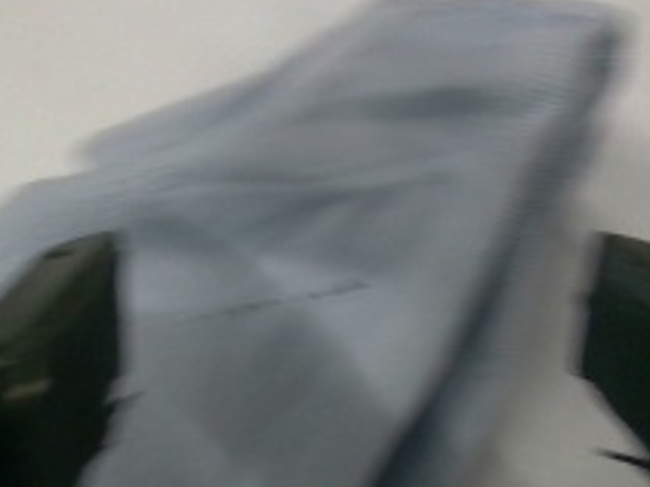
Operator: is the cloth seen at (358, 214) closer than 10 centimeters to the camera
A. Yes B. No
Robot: B.
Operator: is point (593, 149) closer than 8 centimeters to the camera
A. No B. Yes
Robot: A.
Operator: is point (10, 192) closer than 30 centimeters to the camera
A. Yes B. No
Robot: A.
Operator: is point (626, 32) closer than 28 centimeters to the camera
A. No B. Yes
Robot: B.
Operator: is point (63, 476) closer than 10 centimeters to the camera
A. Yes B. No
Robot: A.
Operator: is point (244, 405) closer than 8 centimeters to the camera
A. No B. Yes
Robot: A.
